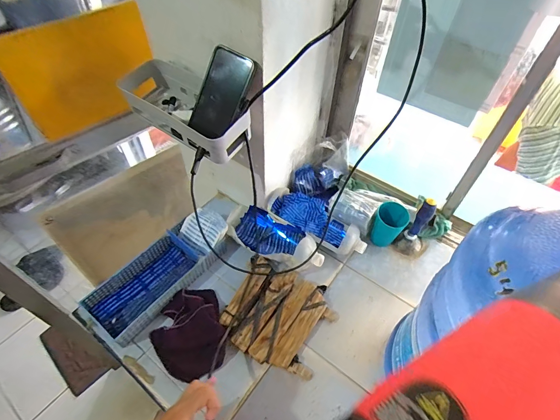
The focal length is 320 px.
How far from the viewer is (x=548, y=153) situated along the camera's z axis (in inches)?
46.18

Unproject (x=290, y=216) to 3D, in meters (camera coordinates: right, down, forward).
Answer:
(0.028, 0.017, 0.816)

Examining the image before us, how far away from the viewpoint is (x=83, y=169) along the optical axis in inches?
32.08

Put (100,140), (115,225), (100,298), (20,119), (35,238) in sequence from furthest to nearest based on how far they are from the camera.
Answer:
(35,238) > (20,119) > (115,225) > (100,140) > (100,298)

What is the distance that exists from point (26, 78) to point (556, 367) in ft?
2.601

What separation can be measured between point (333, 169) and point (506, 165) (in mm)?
1428

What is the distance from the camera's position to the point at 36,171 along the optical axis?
0.718 metres

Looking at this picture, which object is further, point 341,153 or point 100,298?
point 341,153

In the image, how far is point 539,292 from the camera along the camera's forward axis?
0.240m

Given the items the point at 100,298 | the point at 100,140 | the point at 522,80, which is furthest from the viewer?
the point at 100,140

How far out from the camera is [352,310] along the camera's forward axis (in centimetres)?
68.3

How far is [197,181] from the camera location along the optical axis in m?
0.897

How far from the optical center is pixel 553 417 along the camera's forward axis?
16.4 cm

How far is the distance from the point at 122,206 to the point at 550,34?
41.44 inches

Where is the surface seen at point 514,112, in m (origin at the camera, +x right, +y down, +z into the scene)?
(0.416, -0.172, 0.568)

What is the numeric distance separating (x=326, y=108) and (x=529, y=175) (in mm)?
960

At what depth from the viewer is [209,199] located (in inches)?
36.60

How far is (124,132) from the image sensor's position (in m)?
0.822

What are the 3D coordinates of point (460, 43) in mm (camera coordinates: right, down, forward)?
(324, -299, 575)

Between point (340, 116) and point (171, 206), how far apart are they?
629 millimetres

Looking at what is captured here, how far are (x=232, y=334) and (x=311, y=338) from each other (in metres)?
0.154

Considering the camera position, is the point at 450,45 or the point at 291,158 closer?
the point at 450,45

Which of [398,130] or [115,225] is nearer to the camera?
[398,130]
